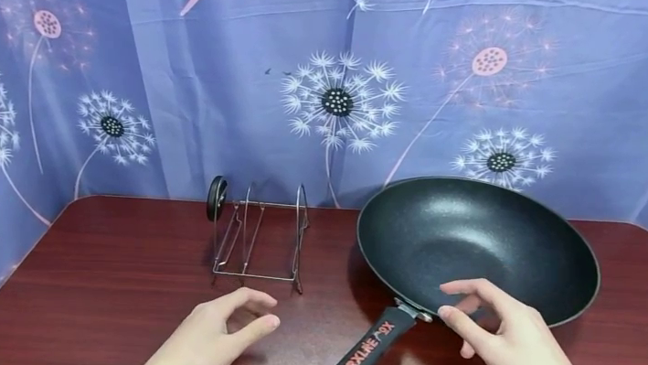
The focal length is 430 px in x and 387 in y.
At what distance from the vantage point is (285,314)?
587 mm

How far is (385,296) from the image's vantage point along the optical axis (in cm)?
61.5

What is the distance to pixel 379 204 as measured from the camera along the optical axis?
718mm

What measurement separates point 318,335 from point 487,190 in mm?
374

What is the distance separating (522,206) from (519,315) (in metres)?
0.332

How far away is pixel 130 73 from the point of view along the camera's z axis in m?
0.609

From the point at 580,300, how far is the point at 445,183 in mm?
259

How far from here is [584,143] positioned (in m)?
0.666

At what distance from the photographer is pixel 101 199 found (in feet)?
2.521

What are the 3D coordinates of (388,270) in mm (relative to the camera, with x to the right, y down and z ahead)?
(93, 142, 644)

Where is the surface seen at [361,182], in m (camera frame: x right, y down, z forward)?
(0.062, 0.000, 0.738)

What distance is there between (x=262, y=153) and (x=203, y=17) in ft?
0.800

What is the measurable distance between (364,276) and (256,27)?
16.24 inches

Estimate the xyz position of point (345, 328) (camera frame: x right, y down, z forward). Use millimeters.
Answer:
(27, 214, 575)

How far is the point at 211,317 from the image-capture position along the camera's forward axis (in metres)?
0.414

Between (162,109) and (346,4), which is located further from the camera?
(162,109)

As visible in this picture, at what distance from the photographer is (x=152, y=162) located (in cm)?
71.4

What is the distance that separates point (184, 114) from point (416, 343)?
484mm

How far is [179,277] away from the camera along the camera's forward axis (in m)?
0.620
